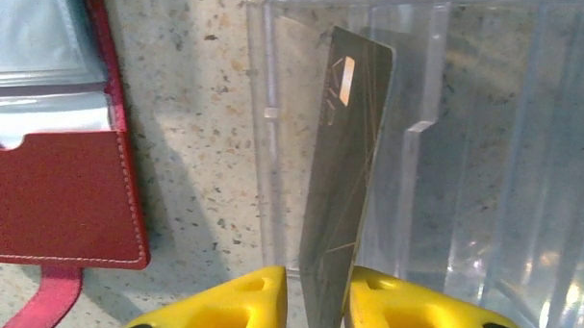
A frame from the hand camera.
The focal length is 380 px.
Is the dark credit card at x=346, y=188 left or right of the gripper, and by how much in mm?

7 millimeters to the right

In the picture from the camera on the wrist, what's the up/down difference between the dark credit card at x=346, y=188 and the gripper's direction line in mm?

25 millimeters up

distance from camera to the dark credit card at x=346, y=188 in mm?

86 millimeters

